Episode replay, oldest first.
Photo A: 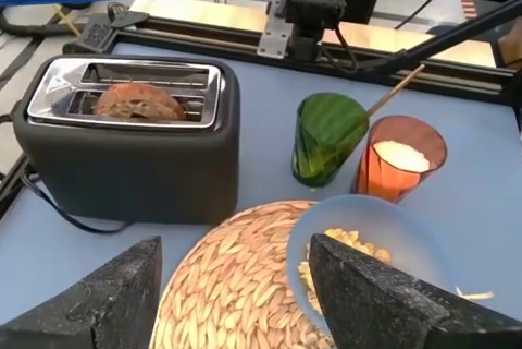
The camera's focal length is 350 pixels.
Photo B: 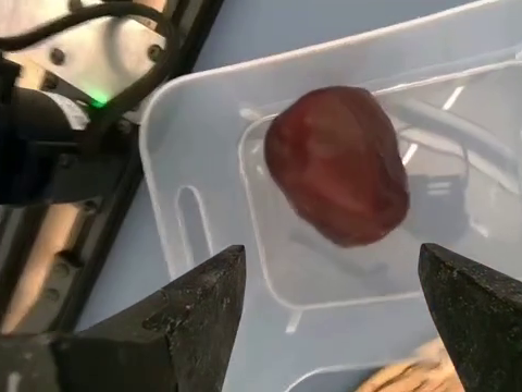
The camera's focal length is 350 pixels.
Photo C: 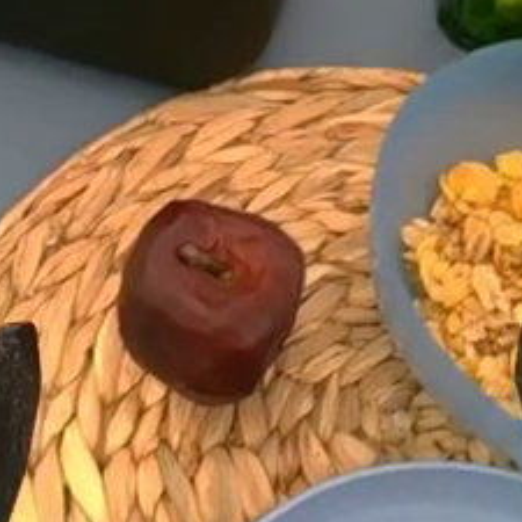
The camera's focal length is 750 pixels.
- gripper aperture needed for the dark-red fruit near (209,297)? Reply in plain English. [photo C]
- Looks like 5.5 cm.
